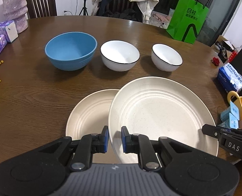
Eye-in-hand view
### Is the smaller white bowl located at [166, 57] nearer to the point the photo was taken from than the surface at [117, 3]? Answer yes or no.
Yes

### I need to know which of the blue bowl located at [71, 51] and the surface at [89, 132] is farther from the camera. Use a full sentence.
In terms of distance to the camera, between the blue bowl located at [71, 51] and the surface at [89, 132] the larger belongs to the blue bowl located at [71, 51].

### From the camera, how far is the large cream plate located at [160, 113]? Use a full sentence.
The distance between the lens and the large cream plate located at [160, 113] is 0.203 m.

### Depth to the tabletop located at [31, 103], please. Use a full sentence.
Seen from the camera, the tabletop located at [31, 103] lies at a depth of 0.268 m.

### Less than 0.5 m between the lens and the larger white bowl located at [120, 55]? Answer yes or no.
Yes

